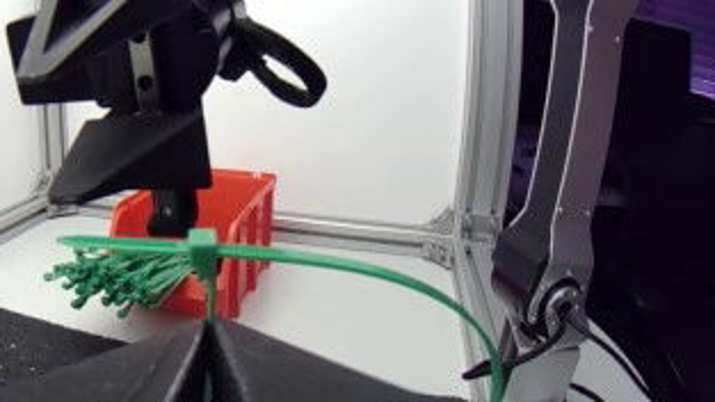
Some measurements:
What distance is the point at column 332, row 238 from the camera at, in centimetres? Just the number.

81.1

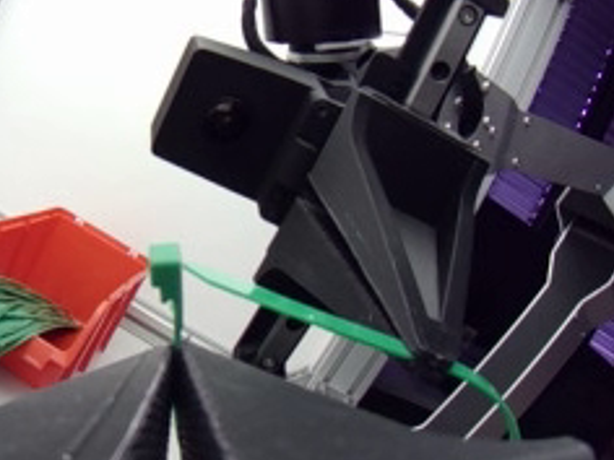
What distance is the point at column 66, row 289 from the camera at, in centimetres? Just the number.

67.6

